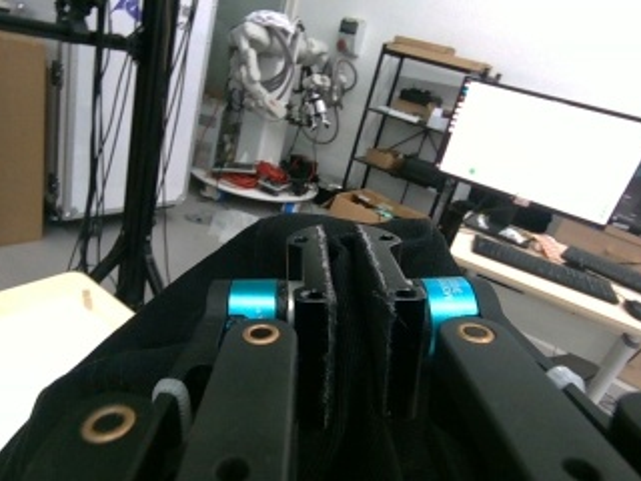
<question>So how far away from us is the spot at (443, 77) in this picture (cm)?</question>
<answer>306.7 cm</answer>
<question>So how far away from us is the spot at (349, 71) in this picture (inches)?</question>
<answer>128.9 in</answer>
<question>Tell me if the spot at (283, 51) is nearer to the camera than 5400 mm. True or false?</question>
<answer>true</answer>
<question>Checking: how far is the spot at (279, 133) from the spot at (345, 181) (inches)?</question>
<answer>24.3 in</answer>
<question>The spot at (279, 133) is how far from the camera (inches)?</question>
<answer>124.0 in</answer>
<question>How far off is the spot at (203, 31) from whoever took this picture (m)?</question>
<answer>2.078 m</answer>
